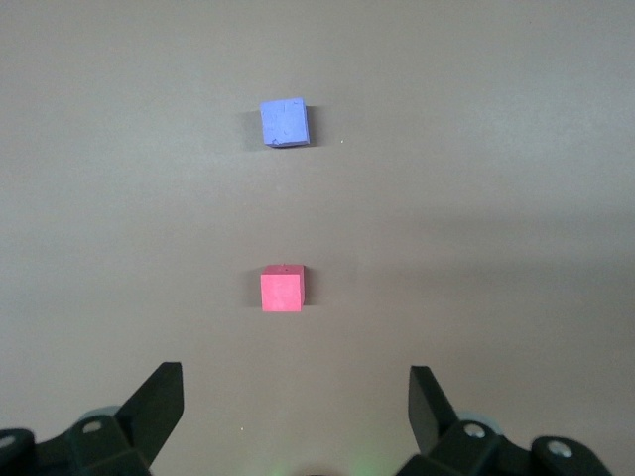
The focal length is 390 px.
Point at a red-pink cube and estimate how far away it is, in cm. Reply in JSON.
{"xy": [281, 280], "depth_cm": 58.1}
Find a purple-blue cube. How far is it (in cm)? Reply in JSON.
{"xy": [285, 124], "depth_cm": 54.1}
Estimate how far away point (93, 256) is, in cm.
64.6
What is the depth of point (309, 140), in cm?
55.5
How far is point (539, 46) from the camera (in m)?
0.565
